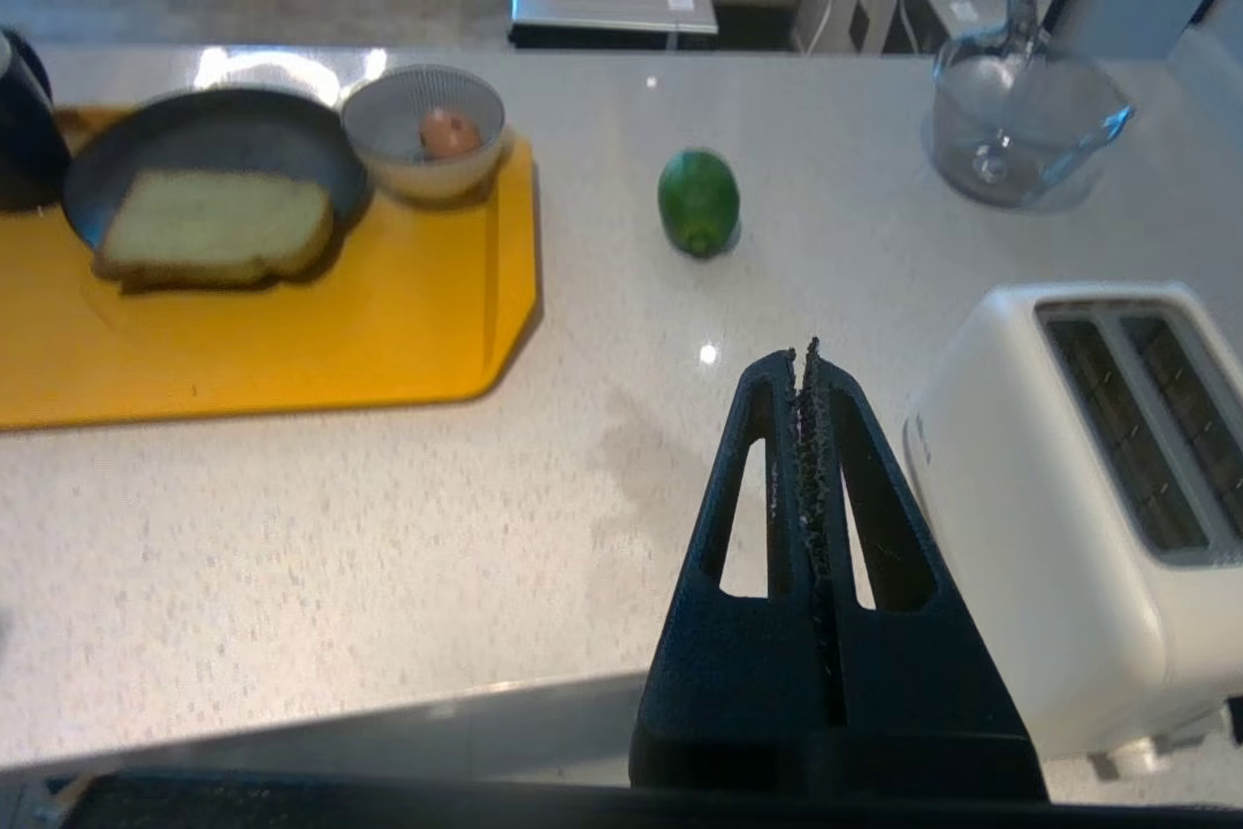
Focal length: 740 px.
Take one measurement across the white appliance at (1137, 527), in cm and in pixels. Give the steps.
Physical size ~ 21.7 cm
Edge pixels: (1019, 285), (1224, 704)
Apparent size = sqrt((1224 - 1019)**2 + (704 - 285)**2) = 466 px
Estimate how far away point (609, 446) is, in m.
0.482
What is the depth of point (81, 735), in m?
0.362
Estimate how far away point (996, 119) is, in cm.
64.4
